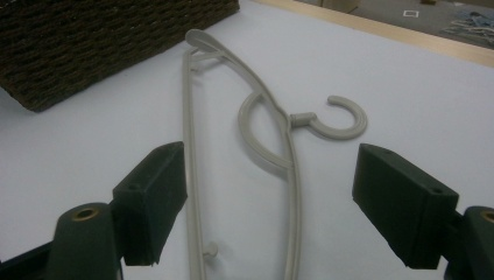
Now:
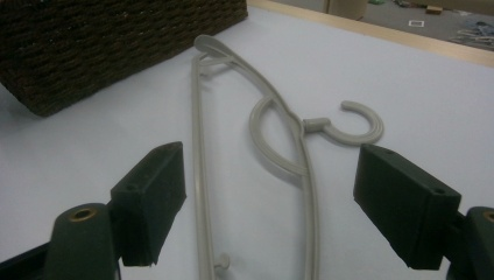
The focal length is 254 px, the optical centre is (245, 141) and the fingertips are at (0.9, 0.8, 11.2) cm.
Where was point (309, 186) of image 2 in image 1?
[294, 179]
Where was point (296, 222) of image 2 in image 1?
[281, 212]
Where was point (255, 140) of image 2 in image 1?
[244, 135]
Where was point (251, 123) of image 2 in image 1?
[240, 117]
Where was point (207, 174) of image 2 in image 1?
[198, 167]
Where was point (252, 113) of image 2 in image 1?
[241, 108]
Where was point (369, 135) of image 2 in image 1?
[354, 130]
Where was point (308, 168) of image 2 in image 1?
[293, 161]
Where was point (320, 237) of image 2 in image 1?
[303, 227]
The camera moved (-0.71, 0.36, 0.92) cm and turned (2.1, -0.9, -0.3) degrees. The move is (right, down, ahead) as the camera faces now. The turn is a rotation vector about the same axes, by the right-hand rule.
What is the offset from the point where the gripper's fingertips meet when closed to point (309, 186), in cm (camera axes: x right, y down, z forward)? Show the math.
In image 1: (294, 179)
Lens distortion: small
With the camera's turn undone = (294, 179) rotated by (-2.1, 0.9, 0.3) degrees = (298, 189)
Shift in x = 298 − 309 = -11 px
Pixels from centre = 298 − 245 = 53 px
Depth = (focal length × move right − pixels from centre × move ahead) / shift = (254 × (-0.71) − 53 × 0.92) / (-11) = (-180.34 − 48.76) / (-11) = -229.1 / (-11) = 20.8 cm
Right of the camera = (x − centre x) × depth / focal length = (309 − 245) × 20.8 / 254 = 5.2 cm
Down from the camera = (y − centre y) × depth / focal length = (186 − 141) × 20.8 / 254 = 3.7 cm
From the fingertips = (right, down, depth) − fingertips = (5.2, 3.7, 20.8) − (0.9, 0.8, 11.2) = (4.3, 2.9, 9.6) cm
Is that point where the fingertips would close? no
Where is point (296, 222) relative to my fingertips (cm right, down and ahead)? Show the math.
In image 1: (281, 212)
Lens distortion: small
With the camera's turn undone = (281, 212) rotated by (-2.1, 0.9, 0.3) degrees = (285, 223)
Shift in x = 285 − 296 = -11 px
Pixels from centre = 285 − 245 = 40 px
Depth = (focal length × move right − pixels from centre × move ahead) / shift = (254 × (-0.71) − 40 × 0.92) / (-11) = (-180.34 − 36.8) / (-11) = -217.14 / (-11) = 19.7 cm
Right of the camera = (x − centre x) × depth / focal length = (296 − 245) × 19.7 / 254 = 4.0 cm
Down from the camera = (y − centre y) × depth / focal length = (222 − 141) × 19.7 / 254 = 6.3 cm
From the fingertips = (right, down, depth) − fingertips = (4.0, 6.3, 19.7) − (0.9, 0.8, 11.2) = (3.1, 5.5, 8.5) cm
Is that point where the fingertips would close? no
